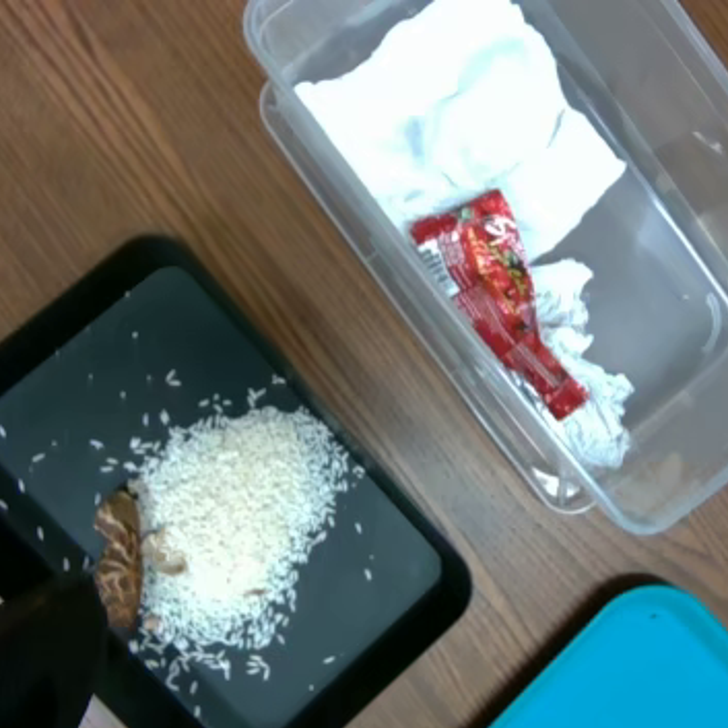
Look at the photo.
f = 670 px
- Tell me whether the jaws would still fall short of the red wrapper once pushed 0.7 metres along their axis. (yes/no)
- No.
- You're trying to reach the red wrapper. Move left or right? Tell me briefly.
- Right!
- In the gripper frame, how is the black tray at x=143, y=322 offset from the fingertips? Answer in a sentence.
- Move 0.164 metres to the left, 0.070 metres down and 0.286 metres forward.
